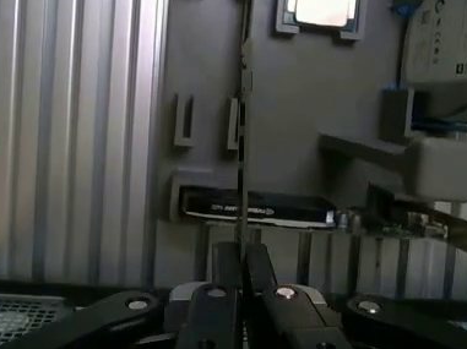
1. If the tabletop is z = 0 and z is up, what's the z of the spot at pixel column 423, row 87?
about 4.5cm
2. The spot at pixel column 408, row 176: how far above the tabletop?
about 13.5cm
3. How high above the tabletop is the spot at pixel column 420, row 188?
about 14.3cm
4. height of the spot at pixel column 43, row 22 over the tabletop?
about 0.0cm
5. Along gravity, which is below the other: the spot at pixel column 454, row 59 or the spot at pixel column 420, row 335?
the spot at pixel column 454, row 59
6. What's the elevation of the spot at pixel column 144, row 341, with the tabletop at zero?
about 25.5cm
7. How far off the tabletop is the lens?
about 35.3cm
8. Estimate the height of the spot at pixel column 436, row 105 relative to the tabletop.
about 5.9cm
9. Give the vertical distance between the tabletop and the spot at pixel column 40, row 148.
about 0.0cm
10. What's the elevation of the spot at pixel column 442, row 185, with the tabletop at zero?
about 14.5cm
